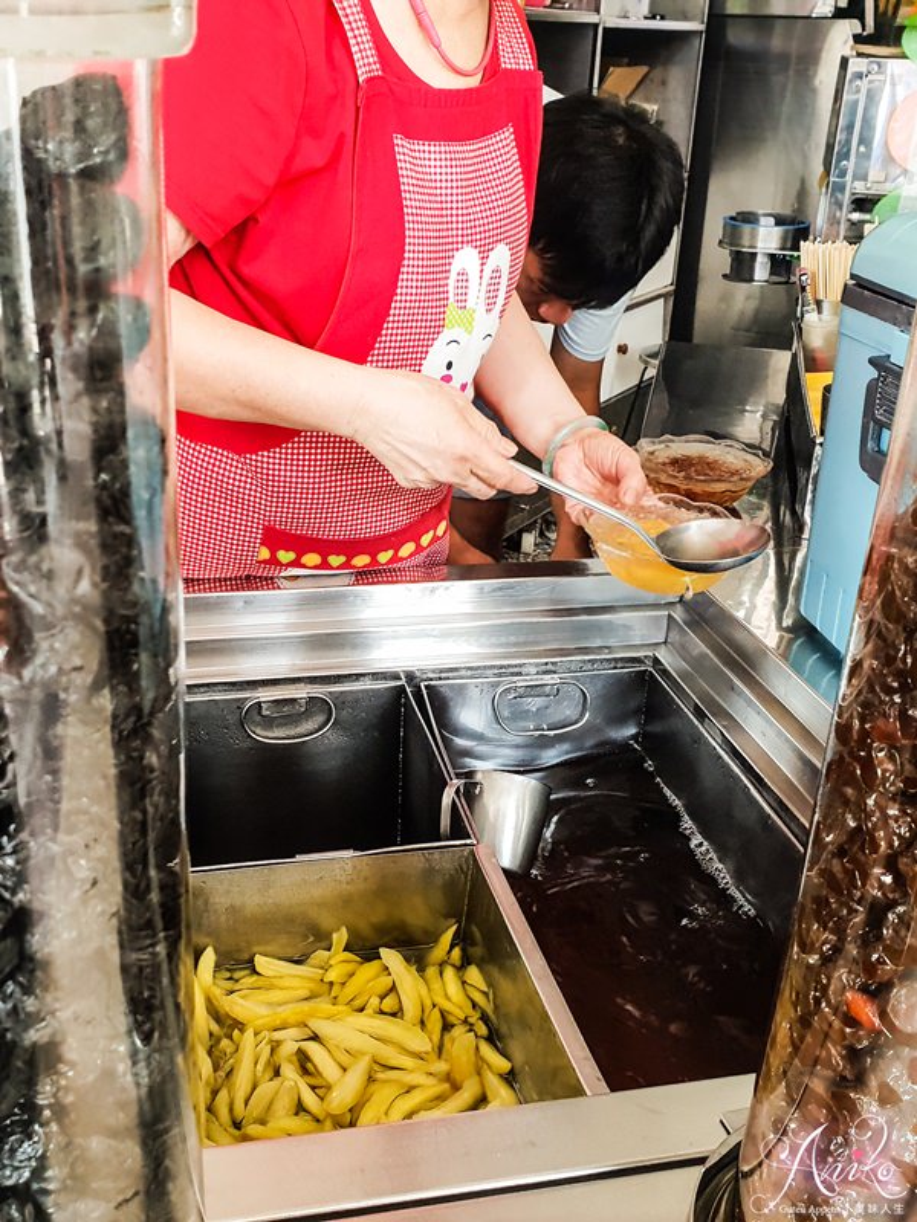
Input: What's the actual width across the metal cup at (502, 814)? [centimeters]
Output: 8.1 cm.
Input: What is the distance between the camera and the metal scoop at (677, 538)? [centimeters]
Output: 157.2 cm.
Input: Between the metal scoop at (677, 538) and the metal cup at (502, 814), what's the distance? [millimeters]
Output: 292 mm.
